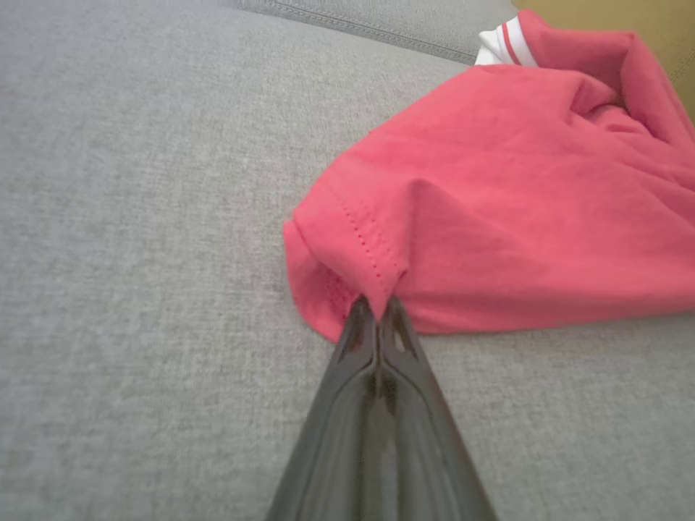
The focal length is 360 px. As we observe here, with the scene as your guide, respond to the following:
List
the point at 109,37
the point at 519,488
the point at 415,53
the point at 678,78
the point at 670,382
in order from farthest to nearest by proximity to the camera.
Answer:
1. the point at 678,78
2. the point at 415,53
3. the point at 109,37
4. the point at 670,382
5. the point at 519,488

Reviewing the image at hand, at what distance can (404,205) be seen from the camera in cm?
10.0

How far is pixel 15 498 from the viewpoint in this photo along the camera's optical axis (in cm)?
6.6

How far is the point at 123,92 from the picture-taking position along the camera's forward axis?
0.480ft

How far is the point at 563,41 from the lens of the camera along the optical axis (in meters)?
0.225

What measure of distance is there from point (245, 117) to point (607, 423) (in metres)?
0.171

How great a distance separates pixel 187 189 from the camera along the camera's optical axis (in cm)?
11.9

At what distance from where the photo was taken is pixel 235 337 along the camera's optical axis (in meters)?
0.092

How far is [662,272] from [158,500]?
0.570 ft

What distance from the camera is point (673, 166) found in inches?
6.38

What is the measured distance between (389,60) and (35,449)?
0.257 metres

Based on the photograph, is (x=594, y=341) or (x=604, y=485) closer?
(x=604, y=485)

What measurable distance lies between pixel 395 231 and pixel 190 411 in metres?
0.066

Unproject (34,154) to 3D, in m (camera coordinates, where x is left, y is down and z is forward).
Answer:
(0.098, -0.033, 0.116)

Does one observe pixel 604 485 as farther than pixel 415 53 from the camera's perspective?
No

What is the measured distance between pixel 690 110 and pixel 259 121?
0.655 metres

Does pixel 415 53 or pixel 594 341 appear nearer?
pixel 594 341

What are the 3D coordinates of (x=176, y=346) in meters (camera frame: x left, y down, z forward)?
(0.041, 0.021, 0.088)

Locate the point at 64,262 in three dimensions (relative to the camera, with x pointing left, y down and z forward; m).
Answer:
(0.073, 0.001, 0.096)

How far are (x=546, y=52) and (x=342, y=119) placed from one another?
173mm

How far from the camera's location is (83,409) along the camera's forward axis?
7.7cm

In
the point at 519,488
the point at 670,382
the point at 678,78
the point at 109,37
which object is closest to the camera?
the point at 519,488

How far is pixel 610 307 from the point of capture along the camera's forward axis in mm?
114
